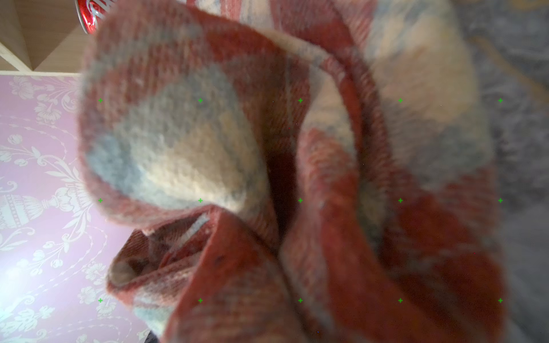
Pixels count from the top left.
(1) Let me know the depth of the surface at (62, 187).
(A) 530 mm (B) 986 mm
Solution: (A) 530 mm
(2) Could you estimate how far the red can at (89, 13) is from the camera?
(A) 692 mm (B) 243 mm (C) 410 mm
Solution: (B) 243 mm
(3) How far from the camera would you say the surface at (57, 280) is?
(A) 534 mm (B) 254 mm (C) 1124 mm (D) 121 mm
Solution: (A) 534 mm
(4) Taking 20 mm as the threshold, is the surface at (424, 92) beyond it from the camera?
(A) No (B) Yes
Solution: (B) Yes
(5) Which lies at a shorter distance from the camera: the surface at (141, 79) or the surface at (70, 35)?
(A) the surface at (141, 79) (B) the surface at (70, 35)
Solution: (A) the surface at (141, 79)
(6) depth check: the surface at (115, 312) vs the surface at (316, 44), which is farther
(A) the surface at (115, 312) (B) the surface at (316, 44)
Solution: (A) the surface at (115, 312)
